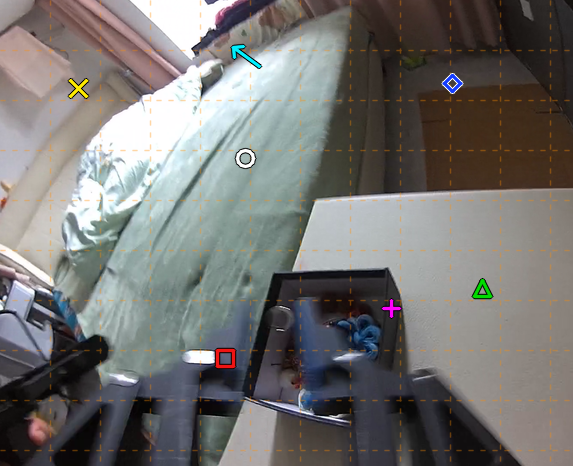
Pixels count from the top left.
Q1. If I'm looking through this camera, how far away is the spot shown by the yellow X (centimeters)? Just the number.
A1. 150.4

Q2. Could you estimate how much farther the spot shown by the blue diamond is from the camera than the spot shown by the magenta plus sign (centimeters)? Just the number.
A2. 74.9

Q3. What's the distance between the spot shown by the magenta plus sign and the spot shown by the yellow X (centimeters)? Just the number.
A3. 264.2

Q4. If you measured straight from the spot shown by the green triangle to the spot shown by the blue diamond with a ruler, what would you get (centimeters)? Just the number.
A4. 123.2

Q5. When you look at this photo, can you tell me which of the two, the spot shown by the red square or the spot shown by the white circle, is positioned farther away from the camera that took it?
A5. spot shown by the white circle

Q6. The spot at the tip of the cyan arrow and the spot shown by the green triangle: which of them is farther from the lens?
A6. spot at the tip of the cyan arrow

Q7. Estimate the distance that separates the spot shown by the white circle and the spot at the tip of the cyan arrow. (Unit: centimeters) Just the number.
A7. 146.4

